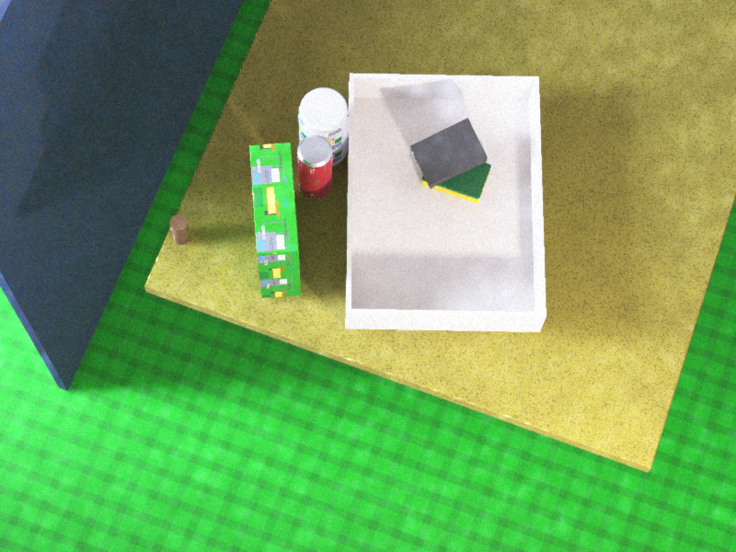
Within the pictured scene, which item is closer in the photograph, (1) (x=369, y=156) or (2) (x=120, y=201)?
(1) (x=369, y=156)

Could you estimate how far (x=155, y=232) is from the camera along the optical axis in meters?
3.490

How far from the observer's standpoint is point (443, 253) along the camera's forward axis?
250.1 centimetres

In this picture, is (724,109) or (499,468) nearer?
(724,109)

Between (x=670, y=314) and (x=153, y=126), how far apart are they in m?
1.280

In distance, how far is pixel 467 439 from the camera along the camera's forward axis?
3.350 metres

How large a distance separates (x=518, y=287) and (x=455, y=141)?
0.812 ft

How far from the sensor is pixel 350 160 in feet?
8.111

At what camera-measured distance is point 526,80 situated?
252.6 cm

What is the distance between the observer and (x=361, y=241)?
2.504 m

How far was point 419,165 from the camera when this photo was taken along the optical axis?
2.493 meters

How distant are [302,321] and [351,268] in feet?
0.380

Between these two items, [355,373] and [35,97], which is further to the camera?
[355,373]

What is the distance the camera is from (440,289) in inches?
97.67

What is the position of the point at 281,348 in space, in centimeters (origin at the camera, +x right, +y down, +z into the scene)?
(-18.6, 15.4, 340.7)

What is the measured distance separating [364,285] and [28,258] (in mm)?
668

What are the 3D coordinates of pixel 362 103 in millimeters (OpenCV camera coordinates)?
(-10, -280, 2585)

